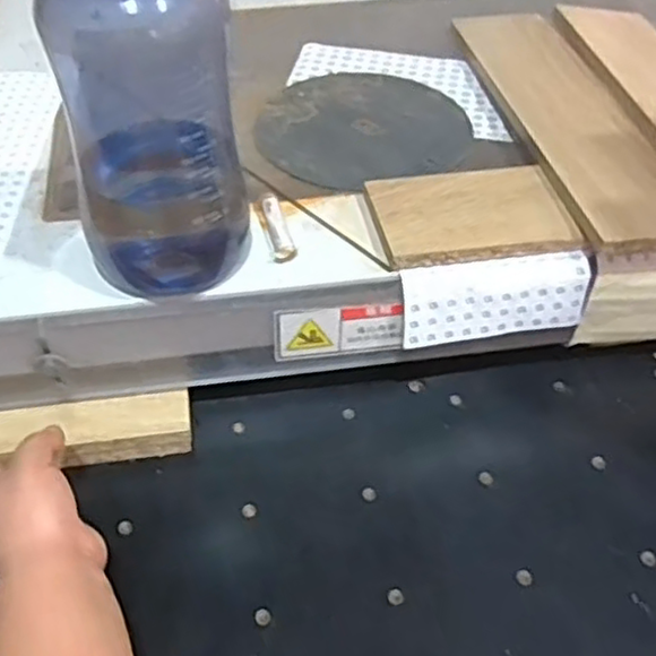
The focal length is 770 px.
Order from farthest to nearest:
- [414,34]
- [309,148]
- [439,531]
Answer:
[414,34], [309,148], [439,531]

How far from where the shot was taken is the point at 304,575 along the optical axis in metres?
0.482

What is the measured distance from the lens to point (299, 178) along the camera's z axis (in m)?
0.608

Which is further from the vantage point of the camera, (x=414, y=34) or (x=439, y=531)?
(x=414, y=34)

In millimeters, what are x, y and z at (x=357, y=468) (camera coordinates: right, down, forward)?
(20, 101, 543)

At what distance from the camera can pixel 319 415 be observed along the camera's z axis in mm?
575

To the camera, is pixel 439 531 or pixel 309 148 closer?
pixel 439 531

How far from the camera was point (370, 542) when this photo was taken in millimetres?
502

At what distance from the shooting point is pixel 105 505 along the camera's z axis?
51.6 centimetres

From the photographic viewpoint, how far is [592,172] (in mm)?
571

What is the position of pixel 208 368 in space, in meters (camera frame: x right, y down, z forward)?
(-0.087, 0.030, 0.548)

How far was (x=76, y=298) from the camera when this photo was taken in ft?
1.652

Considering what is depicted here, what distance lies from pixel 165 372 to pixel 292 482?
0.391 feet

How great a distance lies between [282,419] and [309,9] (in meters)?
0.455

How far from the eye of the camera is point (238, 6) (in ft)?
2.678

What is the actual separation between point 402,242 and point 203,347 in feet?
0.508

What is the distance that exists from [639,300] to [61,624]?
437 mm

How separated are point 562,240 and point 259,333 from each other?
21.7cm

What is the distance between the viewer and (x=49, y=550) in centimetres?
39.8

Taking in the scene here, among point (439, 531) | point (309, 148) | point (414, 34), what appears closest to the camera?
point (439, 531)

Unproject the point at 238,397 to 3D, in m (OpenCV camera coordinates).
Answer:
(-0.071, 0.054, 0.584)

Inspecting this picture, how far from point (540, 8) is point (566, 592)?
57.3 centimetres
